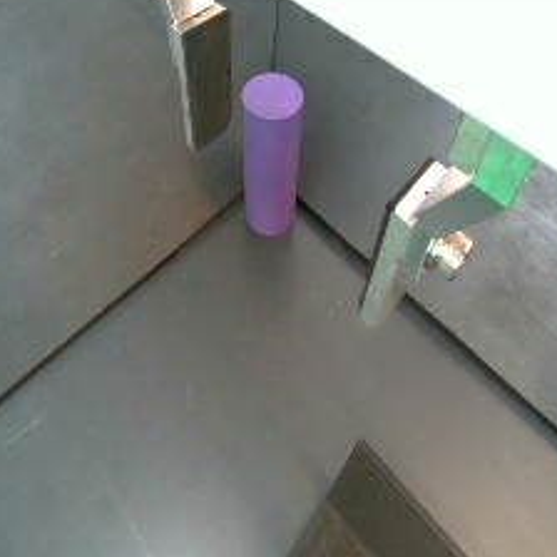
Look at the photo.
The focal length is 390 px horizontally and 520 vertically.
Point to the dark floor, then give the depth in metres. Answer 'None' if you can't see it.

(125, 389), 0.30 meters

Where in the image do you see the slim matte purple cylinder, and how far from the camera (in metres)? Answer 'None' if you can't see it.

(272, 155), 0.32 meters

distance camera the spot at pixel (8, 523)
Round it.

approx. 0.25 meters

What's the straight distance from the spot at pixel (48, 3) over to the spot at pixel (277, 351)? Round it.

approx. 0.27 meters

